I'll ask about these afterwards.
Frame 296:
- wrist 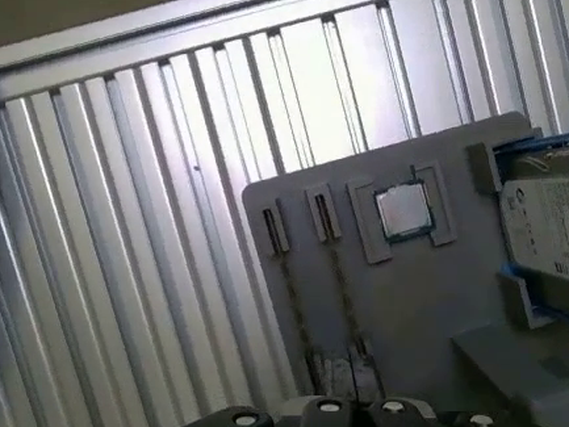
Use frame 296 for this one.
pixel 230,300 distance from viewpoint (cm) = 37.9
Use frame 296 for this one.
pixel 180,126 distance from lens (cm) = 37.2
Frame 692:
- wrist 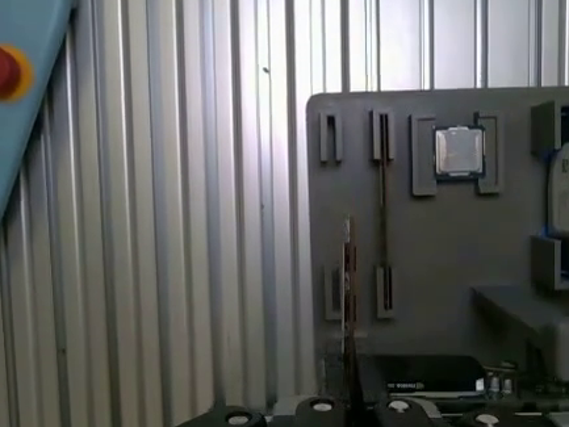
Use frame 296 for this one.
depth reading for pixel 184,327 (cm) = 38.0
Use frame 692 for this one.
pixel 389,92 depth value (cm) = 36.6
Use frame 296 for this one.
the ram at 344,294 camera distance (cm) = 36.2
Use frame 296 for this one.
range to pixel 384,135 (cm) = 36.6
